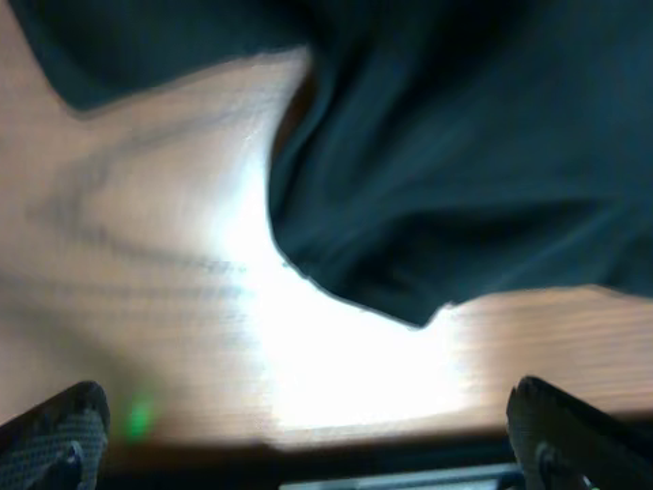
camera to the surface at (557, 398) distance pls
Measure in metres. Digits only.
0.083
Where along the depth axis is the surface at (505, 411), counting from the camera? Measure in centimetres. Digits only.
25.5
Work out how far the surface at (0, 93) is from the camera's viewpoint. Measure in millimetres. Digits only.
155
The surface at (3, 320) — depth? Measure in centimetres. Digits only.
20.4
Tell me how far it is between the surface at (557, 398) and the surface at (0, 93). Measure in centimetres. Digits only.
19.6
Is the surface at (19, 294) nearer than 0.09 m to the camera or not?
No
